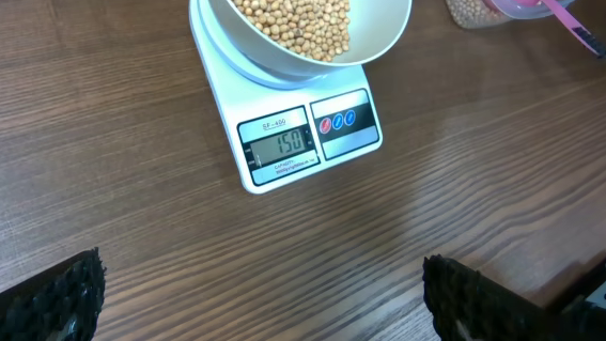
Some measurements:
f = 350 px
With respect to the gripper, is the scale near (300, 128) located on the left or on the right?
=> Right
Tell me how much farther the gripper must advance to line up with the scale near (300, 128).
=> Roughly 21.6 cm
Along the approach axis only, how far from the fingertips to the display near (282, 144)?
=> Roughly 20.2 cm
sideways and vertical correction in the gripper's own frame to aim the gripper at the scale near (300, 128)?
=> Right by 2.5 cm; down by 4.8 cm
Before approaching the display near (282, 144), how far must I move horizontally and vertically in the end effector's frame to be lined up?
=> Right by 0.8 cm; down by 5.7 cm
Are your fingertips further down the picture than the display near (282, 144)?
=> Yes
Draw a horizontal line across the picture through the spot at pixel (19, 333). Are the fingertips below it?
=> No
